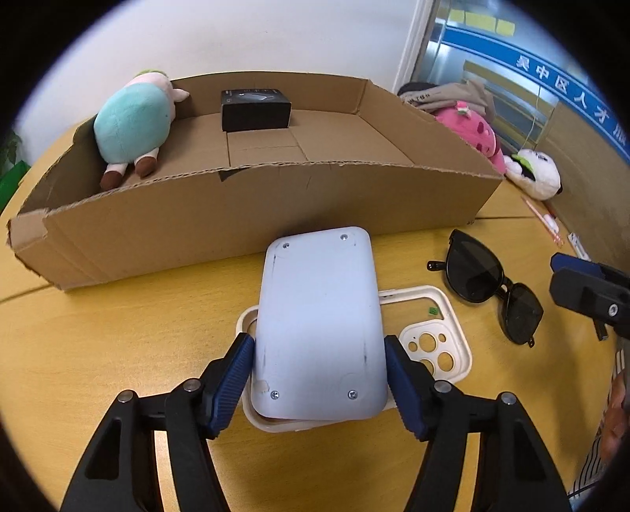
Suppose the black box at (246, 109) doesn't move. Would the white power bank at (320, 349) have to travel farther from the camera or closer to the camera to reach it?
A) closer
B) farther
Answer: B)
The pink plush at (464, 121) stays where it is. Does the black box at (246, 109) need to be moved left or right to reach it?
A) right
B) left
Answer: A)
From the pink plush at (464, 121), in which camera directions and by how much does the white power bank at (320, 349) lie? Left/right, up/down, forward/back please.
A) right by 29.3 centimetres, up by 33.4 centimetres, back by 24.0 centimetres
B) right by 29.3 centimetres, down by 33.4 centimetres, back by 24.0 centimetres
C) left by 29.3 centimetres, down by 33.4 centimetres, back by 24.0 centimetres
D) left by 29.3 centimetres, up by 33.4 centimetres, back by 24.0 centimetres
Answer: C)
Is the white power bank at (320, 349) too wide to fit between the fingers when they open to 10 centimetres?
A) Yes
B) No
Answer: B)
To drag the black box at (246, 109) across to the white power bank at (320, 349), does it go up or down in the image?
A) down
B) up
Answer: A)
